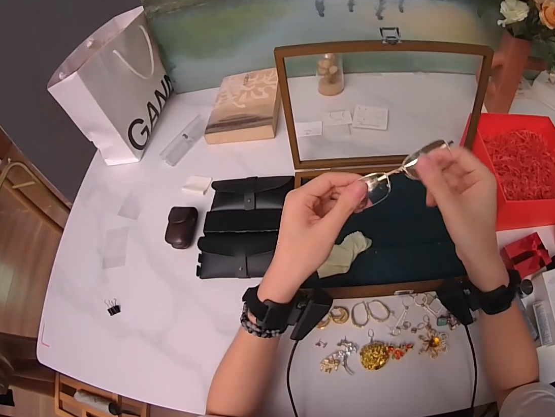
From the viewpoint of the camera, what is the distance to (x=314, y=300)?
339mm

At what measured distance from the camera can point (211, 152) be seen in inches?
28.66

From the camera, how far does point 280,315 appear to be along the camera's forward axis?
33.3cm

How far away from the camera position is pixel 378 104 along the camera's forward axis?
70.6 cm

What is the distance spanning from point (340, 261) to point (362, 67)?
57.7cm

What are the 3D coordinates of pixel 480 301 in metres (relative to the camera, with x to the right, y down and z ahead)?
(0.229, 0.110, 0.291)

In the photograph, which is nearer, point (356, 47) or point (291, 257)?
point (291, 257)

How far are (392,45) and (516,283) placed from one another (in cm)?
37.1

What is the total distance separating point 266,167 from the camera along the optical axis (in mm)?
667

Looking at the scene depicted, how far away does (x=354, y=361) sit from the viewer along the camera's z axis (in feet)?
1.41

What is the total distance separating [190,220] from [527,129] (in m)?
0.75

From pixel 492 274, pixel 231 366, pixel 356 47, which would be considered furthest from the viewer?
pixel 356 47

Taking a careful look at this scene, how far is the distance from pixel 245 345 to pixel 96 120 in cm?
65.9

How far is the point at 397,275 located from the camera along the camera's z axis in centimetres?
48.4

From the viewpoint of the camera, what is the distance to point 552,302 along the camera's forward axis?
350mm

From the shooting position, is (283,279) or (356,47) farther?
(356,47)

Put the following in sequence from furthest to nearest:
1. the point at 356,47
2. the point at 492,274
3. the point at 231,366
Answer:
the point at 356,47, the point at 231,366, the point at 492,274

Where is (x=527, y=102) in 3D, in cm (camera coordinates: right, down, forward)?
(71.0, -30.8, 64.6)

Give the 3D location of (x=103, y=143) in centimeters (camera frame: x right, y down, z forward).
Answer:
(-48.7, -17.2, 75.5)

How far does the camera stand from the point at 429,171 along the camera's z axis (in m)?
0.27

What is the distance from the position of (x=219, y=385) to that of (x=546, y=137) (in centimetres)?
79.5

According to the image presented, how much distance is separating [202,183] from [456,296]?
551mm
